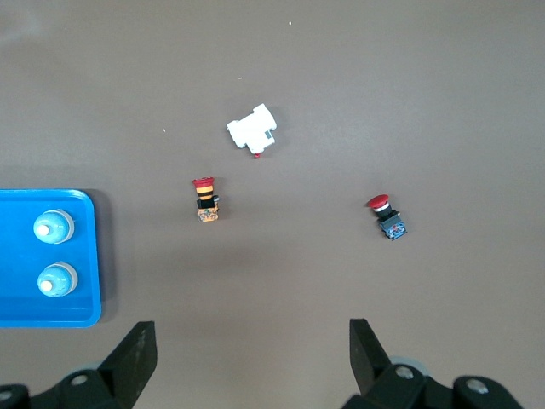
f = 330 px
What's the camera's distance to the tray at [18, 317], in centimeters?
Approx. 63.8 cm
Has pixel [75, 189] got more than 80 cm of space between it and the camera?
No
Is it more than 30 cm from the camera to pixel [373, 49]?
Yes
